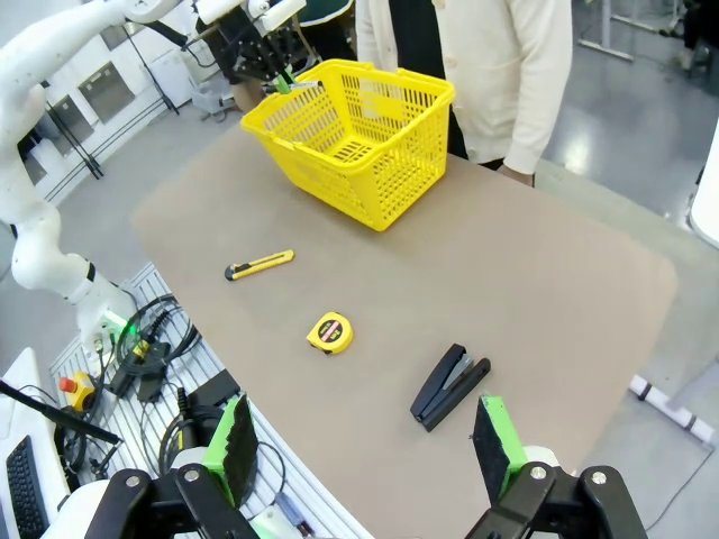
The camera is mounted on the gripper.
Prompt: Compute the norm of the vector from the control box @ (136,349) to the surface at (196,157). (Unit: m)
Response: Straight line: 0.575 m.

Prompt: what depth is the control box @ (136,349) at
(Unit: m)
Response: Roughly 0.882 m from the viewpoint.

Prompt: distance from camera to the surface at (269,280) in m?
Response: About 0.735 m from the camera.

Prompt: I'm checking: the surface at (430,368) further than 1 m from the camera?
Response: Nope

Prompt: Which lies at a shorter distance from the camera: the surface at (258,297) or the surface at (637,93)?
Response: The surface at (258,297), it seems.

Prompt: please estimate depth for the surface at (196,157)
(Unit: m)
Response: I'd estimate 1.098 m.

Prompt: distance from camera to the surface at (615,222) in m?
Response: Maybe 1.630 m.

